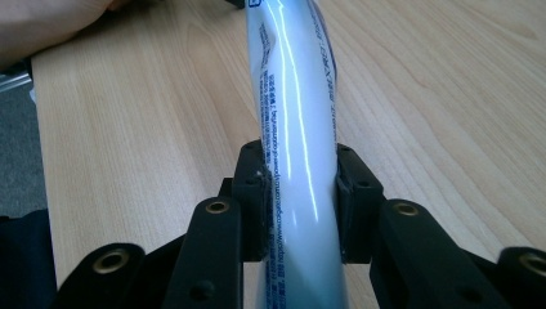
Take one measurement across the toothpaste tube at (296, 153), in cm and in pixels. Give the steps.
Physical size ≈ 2.2 cm
Endpoints: (265, 155), (335, 152)
Size in the image = √((335 − 265)² + (155 − 152)²) = 70 px
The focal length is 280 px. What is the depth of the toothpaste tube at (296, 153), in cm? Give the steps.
Depth = focal length × physical size ÷ size in the image = 280 × 2.2 ÷ 70 = 8.8 cm
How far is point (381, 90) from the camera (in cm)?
19.6
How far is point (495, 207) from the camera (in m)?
0.159
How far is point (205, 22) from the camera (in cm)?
24.0
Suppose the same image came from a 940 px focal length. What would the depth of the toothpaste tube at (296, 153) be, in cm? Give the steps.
Depth = focal length × physical size ÷ size in the image = 940 × 2.2 ÷ 70 = 29.5 cm
